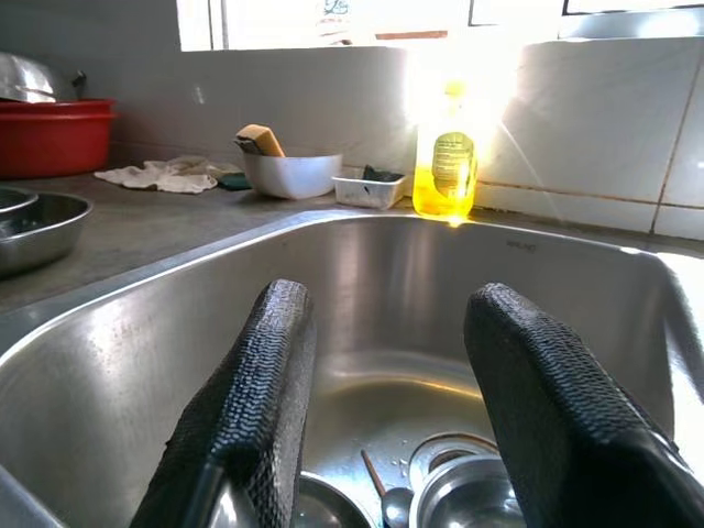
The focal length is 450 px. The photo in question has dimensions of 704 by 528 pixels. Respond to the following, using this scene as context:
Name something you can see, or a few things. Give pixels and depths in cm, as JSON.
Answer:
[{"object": "spoon", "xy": [387, 497], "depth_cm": 39.4}]

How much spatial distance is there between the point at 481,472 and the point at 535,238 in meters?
0.24

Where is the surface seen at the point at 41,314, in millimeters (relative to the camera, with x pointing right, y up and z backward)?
(-181, -32, -260)

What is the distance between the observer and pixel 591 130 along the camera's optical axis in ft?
1.54

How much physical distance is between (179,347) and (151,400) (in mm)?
42

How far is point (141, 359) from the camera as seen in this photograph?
30.7 cm

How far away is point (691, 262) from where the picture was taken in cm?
40.1

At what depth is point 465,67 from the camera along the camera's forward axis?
20.33 inches

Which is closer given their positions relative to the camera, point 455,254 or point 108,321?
point 108,321

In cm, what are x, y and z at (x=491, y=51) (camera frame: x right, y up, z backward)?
(15.6, 23.2, -49.7)

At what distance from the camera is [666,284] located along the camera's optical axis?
0.40 metres

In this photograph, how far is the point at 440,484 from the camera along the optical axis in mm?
352

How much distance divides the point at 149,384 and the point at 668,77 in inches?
20.89

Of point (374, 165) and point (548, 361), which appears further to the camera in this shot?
point (374, 165)

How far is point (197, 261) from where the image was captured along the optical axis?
1.159ft

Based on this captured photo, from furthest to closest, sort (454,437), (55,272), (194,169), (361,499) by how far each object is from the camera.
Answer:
(194,169) > (454,437) > (361,499) > (55,272)

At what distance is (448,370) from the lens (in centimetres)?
52.5

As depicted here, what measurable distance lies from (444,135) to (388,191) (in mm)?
90
